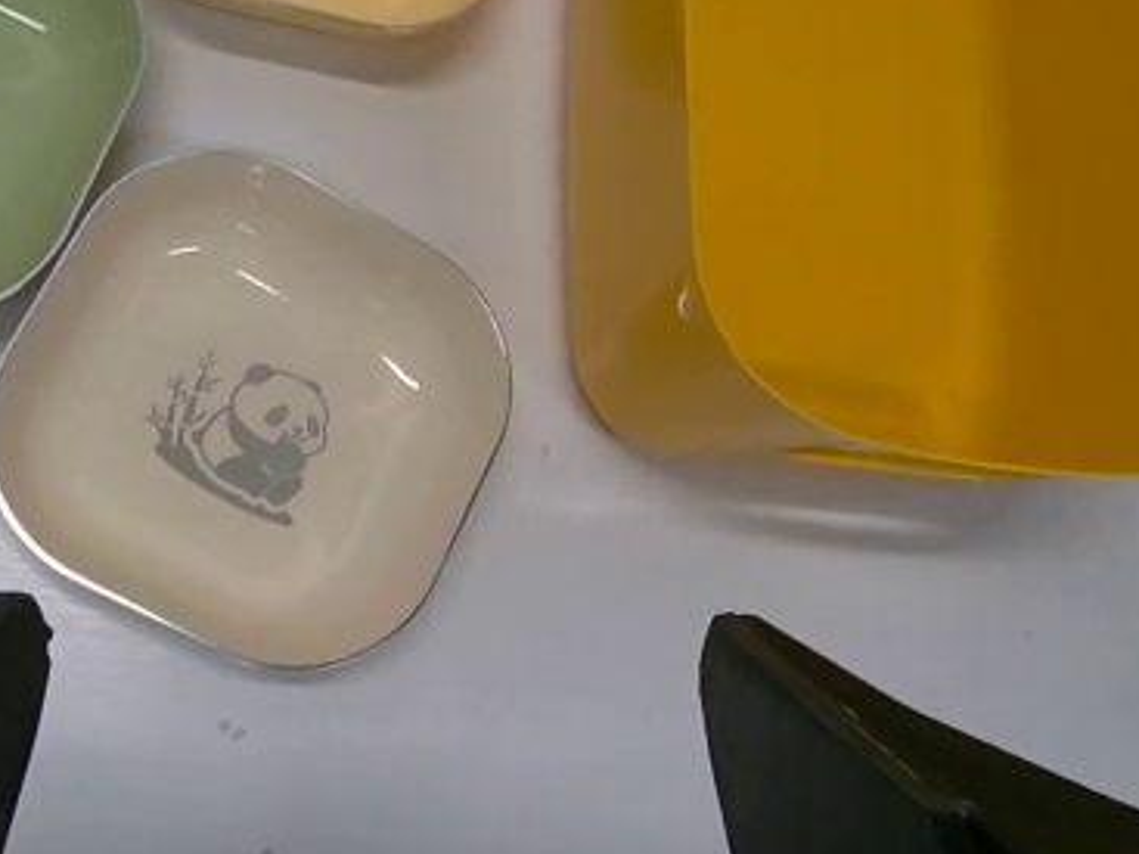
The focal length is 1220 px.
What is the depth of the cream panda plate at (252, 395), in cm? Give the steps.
True size ~ 15.2 cm
Edges: (37, 302), (465, 516)
Apparent size = sqrt((465 - 37)**2 + (516 - 302)**2) = 479 px
Depth = focal length * true size / apparent size = 1220 * 15.2 / 479 = 38.7 cm
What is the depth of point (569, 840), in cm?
40.8
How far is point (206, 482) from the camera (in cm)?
39.0
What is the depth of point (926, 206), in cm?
48.5
